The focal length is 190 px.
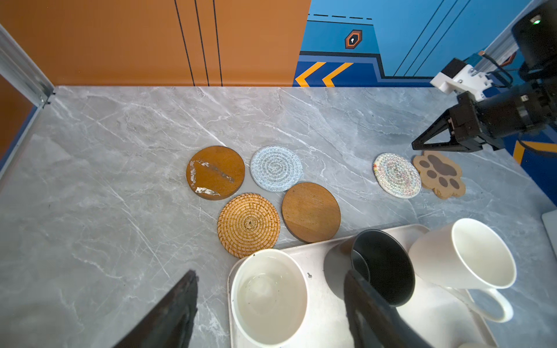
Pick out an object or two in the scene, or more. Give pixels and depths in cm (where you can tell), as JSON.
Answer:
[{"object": "rattan coaster", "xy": [248, 224], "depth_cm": 33.8}, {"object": "white cup", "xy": [464, 253]}, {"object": "black cup", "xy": [383, 268], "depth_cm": 28.7}, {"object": "light blue cup", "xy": [270, 296], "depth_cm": 29.0}]

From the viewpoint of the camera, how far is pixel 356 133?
1.592 feet

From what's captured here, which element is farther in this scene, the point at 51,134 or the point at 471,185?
the point at 471,185

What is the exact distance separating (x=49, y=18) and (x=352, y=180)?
2.165 ft

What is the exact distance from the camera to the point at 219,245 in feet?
1.051

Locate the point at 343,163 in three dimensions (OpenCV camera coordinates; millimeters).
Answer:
(160, -14, 433)

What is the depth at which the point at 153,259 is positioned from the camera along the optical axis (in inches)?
11.80

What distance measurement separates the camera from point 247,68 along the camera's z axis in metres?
0.514

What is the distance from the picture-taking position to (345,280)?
0.093m

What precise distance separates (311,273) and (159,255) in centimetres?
24.2

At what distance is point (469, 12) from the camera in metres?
0.491

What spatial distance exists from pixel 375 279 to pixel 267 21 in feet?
1.691

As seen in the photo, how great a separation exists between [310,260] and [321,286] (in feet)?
0.127

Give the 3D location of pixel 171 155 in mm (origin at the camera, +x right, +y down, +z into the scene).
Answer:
(-202, -27, 392)

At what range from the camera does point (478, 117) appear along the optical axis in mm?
282

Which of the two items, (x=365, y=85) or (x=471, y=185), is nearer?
(x=471, y=185)

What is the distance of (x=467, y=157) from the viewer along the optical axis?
0.492 m

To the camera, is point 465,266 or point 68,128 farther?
point 68,128
